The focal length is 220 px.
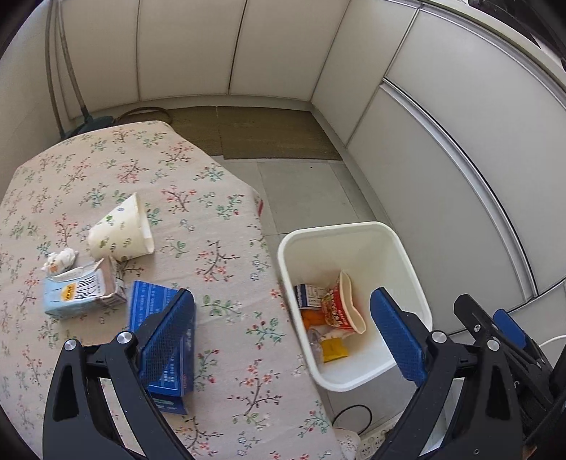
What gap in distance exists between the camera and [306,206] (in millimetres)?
699

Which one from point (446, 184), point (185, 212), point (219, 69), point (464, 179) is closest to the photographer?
point (185, 212)

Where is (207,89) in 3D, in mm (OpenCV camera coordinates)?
(-325, -601, 777)

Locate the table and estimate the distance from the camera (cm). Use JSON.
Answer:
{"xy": [219, 218], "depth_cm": 29.2}

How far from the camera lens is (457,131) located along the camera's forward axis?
361mm

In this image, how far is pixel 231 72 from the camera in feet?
2.42

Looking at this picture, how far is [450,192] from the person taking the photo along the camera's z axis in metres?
0.42

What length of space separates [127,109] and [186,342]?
1.02 meters

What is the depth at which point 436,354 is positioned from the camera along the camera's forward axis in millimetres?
57

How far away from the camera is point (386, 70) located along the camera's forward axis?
1.667 ft

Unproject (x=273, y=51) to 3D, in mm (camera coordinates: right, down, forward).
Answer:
(-41, -730, 696)

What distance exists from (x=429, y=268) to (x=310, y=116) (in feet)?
2.98

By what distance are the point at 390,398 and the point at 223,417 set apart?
0.51 metres

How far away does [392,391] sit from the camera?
43.4 cm

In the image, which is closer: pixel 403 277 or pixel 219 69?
pixel 403 277

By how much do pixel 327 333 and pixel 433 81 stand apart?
27.13 inches

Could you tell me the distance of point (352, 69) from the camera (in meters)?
0.65

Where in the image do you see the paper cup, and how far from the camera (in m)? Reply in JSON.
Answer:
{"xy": [121, 234], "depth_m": 0.206}

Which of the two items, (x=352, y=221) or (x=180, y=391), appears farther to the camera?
(x=352, y=221)
